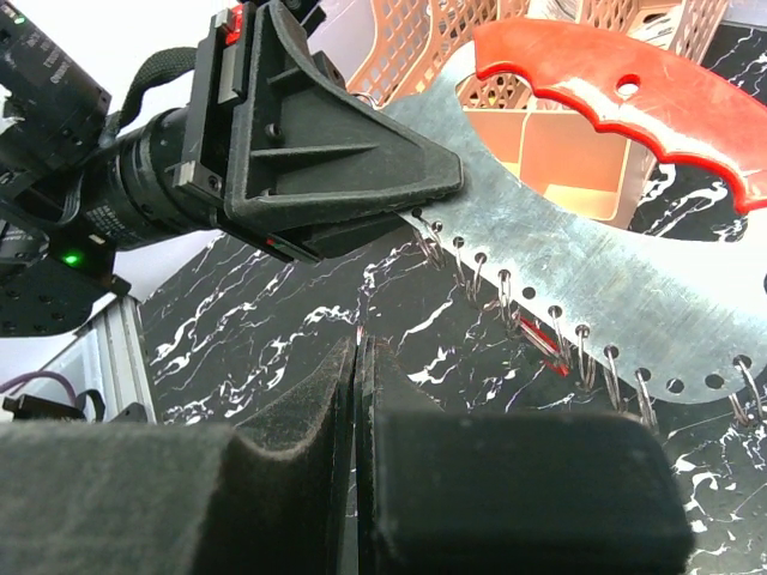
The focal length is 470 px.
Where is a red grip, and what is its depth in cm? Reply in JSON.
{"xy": [686, 113], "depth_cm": 13.6}
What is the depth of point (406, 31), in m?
0.58
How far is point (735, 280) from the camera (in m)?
0.13
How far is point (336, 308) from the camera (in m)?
0.49
